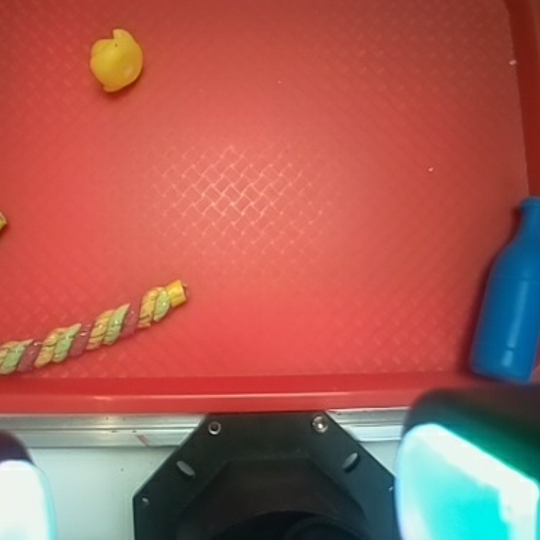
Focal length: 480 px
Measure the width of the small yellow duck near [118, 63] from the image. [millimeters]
32 mm
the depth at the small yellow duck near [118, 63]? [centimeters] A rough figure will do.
28 cm
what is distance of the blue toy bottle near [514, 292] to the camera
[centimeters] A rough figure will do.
27 cm
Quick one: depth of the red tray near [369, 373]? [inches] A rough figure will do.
11 in
